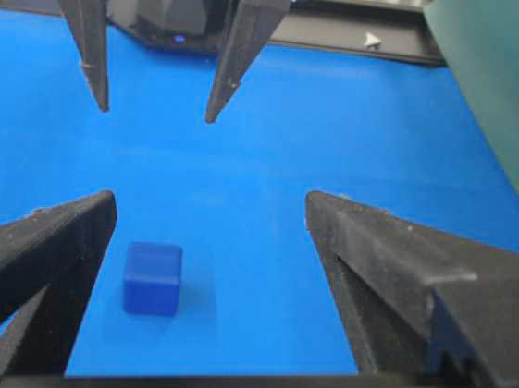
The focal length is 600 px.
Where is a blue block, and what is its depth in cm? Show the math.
Location: (154, 264)
Opposite edges: (149, 313), (155, 244)
Apparent span = sqrt((155 - 149)^2 + (313 - 244)^2) = 69 px
Real span: about 5.1 cm
Depth = focal length * real span / apparent span = 600 * 5.1 / 69 = 44.3 cm
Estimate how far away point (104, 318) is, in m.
0.44
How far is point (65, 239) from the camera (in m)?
0.12
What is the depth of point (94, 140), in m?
0.59
